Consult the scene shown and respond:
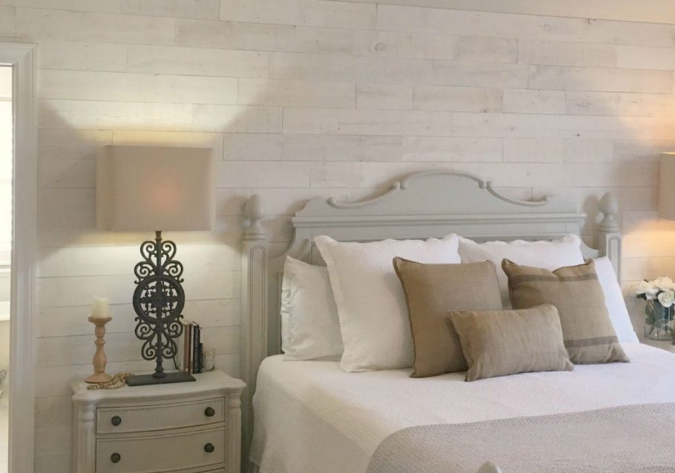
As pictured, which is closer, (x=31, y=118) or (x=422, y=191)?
(x=31, y=118)

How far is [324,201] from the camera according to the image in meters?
3.87

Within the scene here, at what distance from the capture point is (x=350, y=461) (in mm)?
2764

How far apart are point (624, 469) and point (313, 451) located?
1.09 m

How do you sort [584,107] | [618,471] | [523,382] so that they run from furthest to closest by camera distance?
1. [584,107]
2. [523,382]
3. [618,471]

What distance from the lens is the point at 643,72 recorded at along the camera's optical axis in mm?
4529

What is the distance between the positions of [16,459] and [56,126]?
1287 millimetres

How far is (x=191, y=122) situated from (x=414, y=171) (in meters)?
1.03

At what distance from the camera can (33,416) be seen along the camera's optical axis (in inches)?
137

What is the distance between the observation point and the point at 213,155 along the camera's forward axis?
3.48 metres

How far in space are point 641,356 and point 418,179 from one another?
1.16m

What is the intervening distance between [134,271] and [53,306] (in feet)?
1.11

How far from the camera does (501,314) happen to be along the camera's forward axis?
333 cm

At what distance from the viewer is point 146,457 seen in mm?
3340

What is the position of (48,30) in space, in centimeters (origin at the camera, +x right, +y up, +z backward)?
(-109, 78, -345)

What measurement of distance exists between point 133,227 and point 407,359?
3.68 feet

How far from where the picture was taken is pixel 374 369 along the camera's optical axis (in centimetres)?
340

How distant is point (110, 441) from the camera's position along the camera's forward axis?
10.8ft

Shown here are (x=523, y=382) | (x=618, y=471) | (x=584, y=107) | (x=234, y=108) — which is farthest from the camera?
(x=584, y=107)

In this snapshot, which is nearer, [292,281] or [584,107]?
[292,281]

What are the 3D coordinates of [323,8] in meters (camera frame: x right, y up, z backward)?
(-0.06, 0.96, -3.88)

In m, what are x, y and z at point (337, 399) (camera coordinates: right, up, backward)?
(0.00, -0.53, -3.02)
